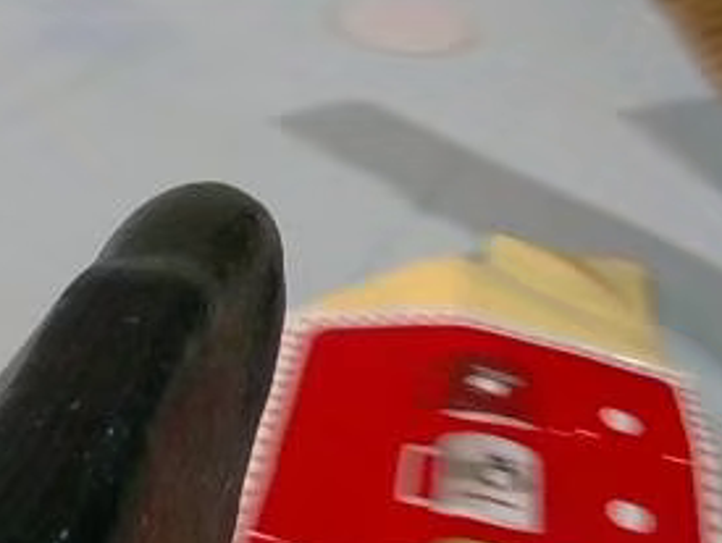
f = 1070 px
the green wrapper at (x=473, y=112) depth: can't see any green wrapper
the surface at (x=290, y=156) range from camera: 30 cm
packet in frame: Y
